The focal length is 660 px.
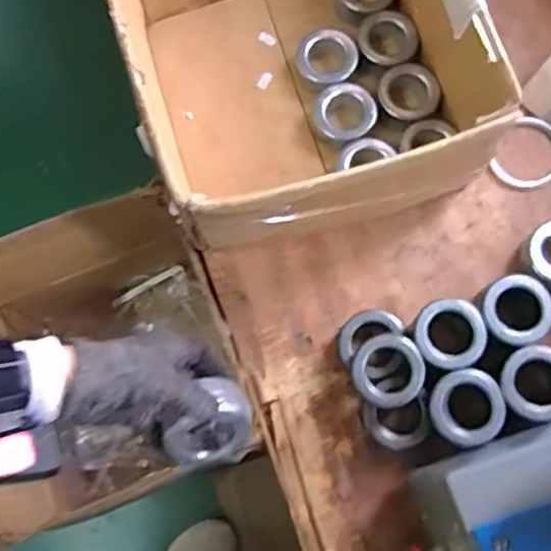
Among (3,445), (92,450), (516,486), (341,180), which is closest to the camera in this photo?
(3,445)

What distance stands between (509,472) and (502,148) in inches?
16.39

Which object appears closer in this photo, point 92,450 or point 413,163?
point 413,163

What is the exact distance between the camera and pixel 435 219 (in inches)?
28.26

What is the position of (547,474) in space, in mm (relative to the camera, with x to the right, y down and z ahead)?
(197, 143, 473)

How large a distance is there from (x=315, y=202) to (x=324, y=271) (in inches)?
5.08

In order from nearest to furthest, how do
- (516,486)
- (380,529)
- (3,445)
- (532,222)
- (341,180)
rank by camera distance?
(3,445) < (516,486) < (341,180) < (380,529) < (532,222)

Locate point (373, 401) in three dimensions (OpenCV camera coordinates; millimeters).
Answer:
(92, 116, 609)

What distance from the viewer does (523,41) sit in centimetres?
74.4

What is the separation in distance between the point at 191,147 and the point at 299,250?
177 millimetres

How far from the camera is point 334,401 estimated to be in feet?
2.222

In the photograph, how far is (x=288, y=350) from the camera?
69.8 centimetres

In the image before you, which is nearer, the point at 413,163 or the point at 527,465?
the point at 527,465

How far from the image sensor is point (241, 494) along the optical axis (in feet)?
4.173

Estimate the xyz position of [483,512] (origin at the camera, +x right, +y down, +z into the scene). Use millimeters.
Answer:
(151, 171, 475)

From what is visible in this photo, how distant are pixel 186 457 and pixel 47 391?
0.463 feet

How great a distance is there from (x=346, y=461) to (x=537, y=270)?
0.279 meters

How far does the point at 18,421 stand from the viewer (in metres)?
0.442

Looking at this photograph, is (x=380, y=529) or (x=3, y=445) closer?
(x=3, y=445)

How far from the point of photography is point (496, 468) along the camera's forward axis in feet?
1.592

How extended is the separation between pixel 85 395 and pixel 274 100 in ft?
1.427

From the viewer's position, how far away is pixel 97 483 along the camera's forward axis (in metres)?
0.899

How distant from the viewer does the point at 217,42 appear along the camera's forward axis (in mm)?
764
